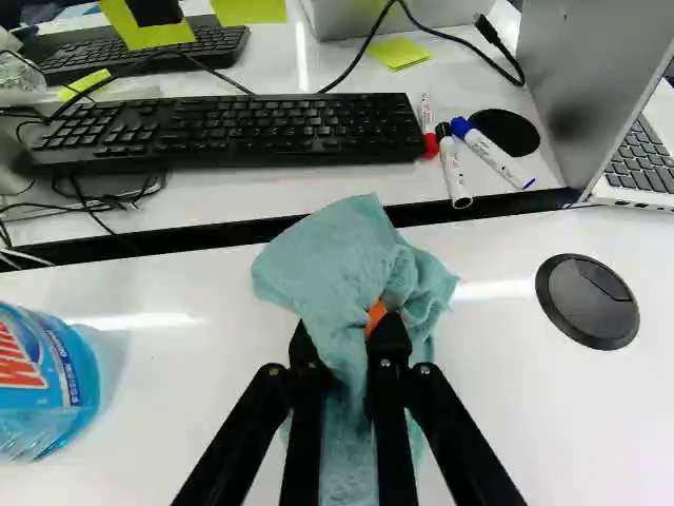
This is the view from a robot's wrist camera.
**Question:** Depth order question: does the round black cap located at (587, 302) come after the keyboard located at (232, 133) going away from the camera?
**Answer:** No.

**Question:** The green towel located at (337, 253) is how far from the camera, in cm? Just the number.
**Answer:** 12.0

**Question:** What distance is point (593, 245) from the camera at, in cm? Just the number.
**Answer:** 24.5

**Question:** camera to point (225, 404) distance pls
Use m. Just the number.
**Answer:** 0.187

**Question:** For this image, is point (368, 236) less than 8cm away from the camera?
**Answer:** No.

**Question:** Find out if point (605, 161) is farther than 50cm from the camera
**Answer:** No.

